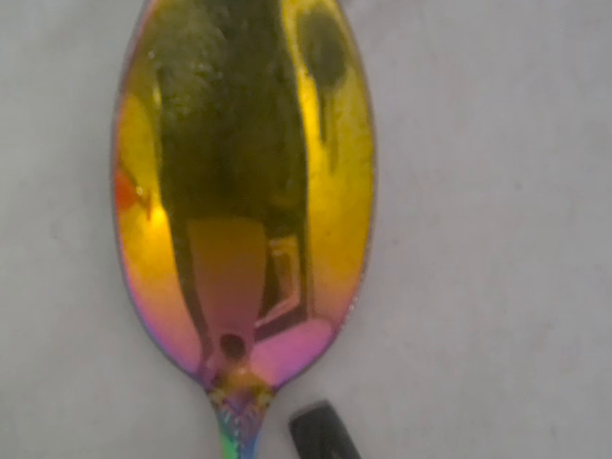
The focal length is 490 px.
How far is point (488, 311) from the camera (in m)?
0.09
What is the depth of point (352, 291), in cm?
8.1
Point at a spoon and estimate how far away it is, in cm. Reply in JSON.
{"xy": [243, 112], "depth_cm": 7.4}
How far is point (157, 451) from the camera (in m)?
0.10
